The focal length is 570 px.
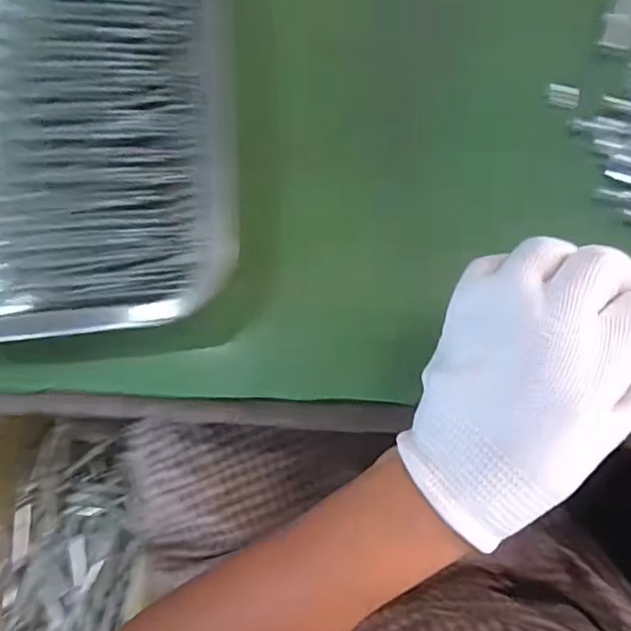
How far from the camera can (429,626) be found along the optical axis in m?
0.34

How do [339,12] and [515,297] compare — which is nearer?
[515,297]

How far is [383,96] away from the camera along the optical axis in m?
0.37

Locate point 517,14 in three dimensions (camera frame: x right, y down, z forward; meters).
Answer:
(0.128, -0.183, 0.366)

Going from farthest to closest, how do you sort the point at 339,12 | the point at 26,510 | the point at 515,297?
1. the point at 26,510
2. the point at 339,12
3. the point at 515,297

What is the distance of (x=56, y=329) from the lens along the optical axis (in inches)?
12.72

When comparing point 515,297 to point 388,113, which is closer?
point 515,297

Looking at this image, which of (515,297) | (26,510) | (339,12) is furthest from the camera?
(26,510)

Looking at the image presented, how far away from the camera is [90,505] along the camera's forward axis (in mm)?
846

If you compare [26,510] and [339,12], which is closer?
[339,12]

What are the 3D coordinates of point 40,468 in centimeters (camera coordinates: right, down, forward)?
(-40.8, 24.0, 89.6)

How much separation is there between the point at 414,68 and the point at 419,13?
3.0 cm

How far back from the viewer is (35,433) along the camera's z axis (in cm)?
88.3

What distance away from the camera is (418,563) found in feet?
0.75

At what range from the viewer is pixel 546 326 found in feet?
0.68

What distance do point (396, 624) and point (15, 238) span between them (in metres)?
0.32

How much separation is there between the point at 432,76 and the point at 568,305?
222 mm

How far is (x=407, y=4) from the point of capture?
36.4cm

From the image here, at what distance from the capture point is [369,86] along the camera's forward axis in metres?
0.37

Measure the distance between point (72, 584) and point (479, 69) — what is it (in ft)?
2.69

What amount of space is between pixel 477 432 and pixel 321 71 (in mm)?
241

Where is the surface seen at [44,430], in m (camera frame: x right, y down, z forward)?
(-0.396, 0.181, 0.893)

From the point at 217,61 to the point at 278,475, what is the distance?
27.4 cm
